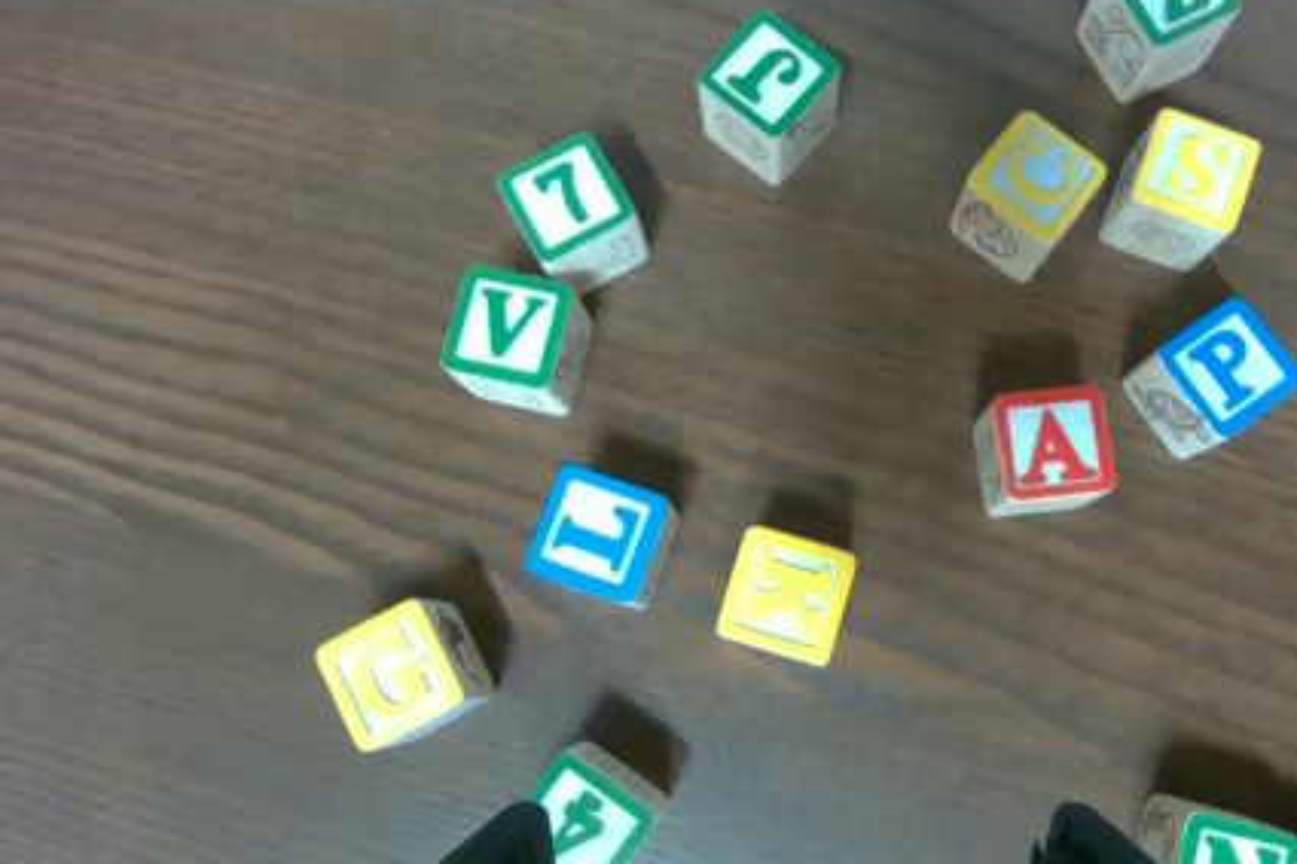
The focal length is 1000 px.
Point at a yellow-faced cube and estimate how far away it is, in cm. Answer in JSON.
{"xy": [404, 673], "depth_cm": 25.3}
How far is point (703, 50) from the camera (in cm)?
31.1
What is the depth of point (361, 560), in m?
0.288
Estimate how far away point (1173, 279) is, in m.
0.302
